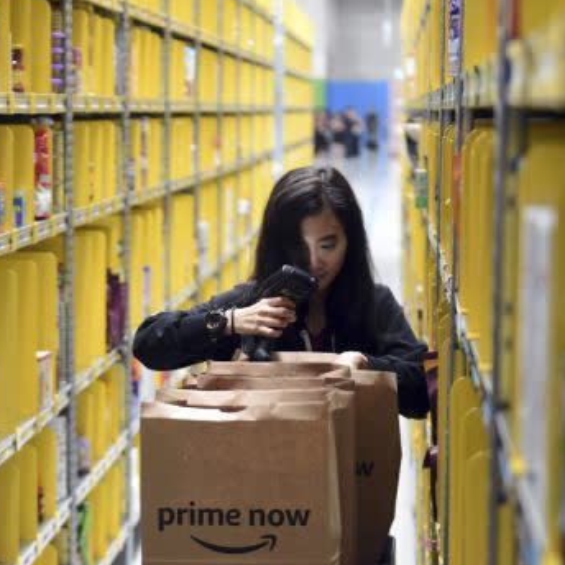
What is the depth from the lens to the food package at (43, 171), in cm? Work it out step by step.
Edge pixels: (43, 122), (44, 219)
Physical size across the line of sight ~ 30.2 cm
Size in pixels = sqrt((44 - 43)**2 + (219 - 122)**2) = 97 px
Focal length ~ 1520 px
Distance = focal length * physical size / size in pixels = 1520 * 30.2 / 97 = 473.2 cm
